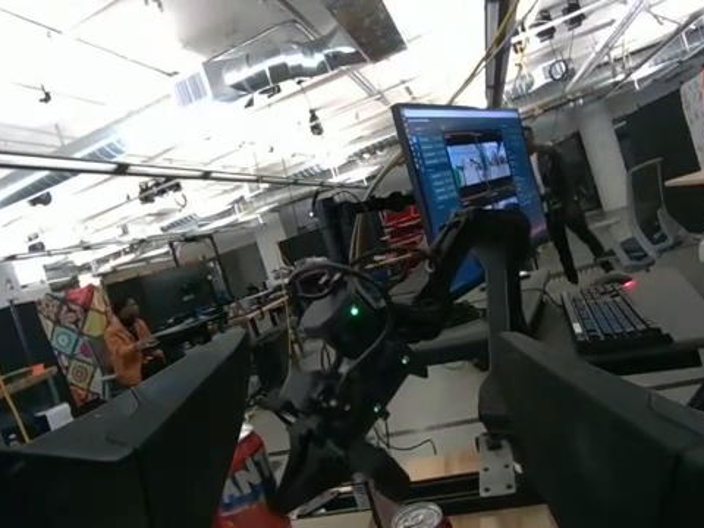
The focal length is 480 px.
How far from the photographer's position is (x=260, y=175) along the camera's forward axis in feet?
17.582

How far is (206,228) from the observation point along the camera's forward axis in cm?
546.6

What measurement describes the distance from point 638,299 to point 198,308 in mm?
4219

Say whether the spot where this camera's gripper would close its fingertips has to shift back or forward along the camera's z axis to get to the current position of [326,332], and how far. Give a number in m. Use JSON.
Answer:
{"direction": "forward", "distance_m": 0.359}

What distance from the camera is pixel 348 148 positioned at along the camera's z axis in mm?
5330

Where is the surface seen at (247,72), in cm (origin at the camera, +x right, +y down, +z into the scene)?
(-86.0, -156.2, 384.7)

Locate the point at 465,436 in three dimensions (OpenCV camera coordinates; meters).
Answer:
(0.641, 0.978, 2.708)

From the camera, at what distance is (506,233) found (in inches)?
26.48

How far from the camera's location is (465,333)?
105.0 cm

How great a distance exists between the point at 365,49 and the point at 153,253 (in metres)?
3.227

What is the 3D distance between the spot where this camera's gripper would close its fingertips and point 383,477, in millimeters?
349

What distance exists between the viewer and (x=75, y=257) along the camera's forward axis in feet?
17.150

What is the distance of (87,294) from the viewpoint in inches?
202.03

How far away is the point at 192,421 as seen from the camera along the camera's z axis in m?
0.071

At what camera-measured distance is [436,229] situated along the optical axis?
98.6 centimetres

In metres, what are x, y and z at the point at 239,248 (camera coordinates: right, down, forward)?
(-1.310, -0.178, 5.483)

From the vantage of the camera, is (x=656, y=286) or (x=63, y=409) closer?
(x=656, y=286)

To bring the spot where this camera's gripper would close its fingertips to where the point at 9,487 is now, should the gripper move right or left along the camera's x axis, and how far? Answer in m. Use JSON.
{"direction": "left", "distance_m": 0.032}

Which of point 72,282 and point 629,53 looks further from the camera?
point 72,282

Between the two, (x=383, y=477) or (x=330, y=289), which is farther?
(x=330, y=289)

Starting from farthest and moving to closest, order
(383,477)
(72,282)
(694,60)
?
(72,282)
(694,60)
(383,477)

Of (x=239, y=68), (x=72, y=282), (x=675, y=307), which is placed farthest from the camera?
(x=72, y=282)

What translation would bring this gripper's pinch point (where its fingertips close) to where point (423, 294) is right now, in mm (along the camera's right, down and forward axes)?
(74, 14, 429)

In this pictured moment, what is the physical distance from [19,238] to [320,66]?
3.771 m

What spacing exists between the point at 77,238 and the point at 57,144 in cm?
126.6

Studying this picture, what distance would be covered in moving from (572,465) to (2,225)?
6141 mm

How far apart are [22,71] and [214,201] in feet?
7.820
